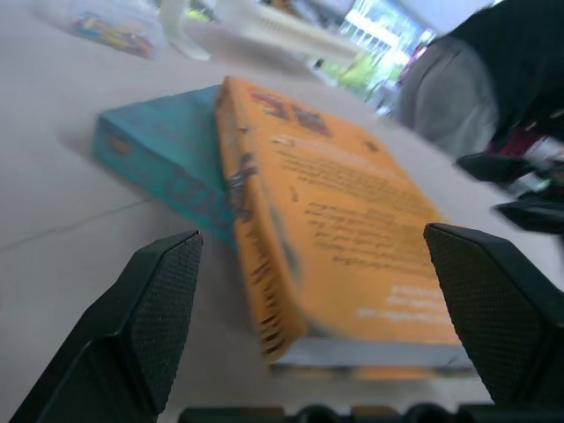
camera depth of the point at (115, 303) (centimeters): 6.5
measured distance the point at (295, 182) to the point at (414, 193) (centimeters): 12.1
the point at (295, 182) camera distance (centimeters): 18.4
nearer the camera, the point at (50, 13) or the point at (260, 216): point at (260, 216)
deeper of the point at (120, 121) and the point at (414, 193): point at (414, 193)
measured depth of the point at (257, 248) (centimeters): 14.7
